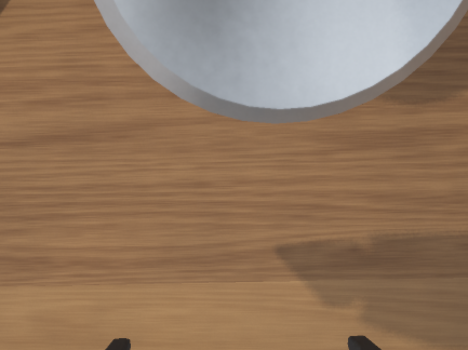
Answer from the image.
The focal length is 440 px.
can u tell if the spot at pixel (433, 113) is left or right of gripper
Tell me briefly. Right, I think.
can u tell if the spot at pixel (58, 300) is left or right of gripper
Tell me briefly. Left, I think.
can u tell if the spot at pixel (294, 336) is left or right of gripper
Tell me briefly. Right, I think.
